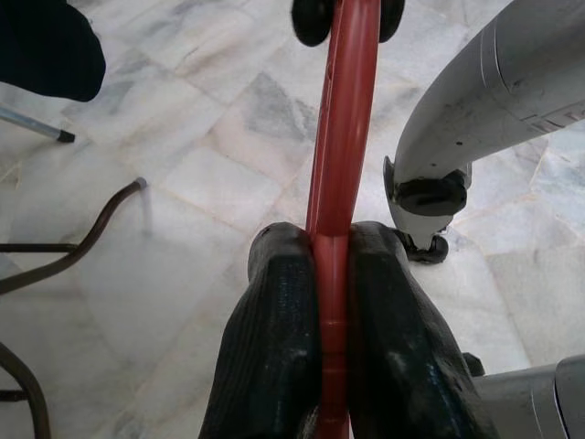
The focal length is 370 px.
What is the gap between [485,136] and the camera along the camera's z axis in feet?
0.933

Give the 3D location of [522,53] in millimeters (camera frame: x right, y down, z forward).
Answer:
(138, -101, 224)

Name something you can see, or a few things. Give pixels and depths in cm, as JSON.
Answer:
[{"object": "red bar", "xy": [340, 155], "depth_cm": 7.6}]

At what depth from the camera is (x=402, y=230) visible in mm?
585

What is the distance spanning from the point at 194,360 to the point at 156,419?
13.1 cm

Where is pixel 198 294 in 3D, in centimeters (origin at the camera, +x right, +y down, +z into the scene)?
(-20.9, 15.9, 79.0)

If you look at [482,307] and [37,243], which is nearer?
[482,307]

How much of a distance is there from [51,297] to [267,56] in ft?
2.560

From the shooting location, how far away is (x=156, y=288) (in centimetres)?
80.9

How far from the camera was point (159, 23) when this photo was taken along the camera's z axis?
3.385 feet

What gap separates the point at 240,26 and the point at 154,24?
25.4 cm

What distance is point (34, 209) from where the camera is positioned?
2.924 feet

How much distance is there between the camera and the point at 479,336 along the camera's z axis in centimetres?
69.8

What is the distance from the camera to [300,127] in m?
0.883

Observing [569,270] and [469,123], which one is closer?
[469,123]

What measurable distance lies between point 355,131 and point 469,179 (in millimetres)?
367

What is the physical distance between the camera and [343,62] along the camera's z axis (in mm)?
76

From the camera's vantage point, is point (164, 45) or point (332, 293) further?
point (164, 45)
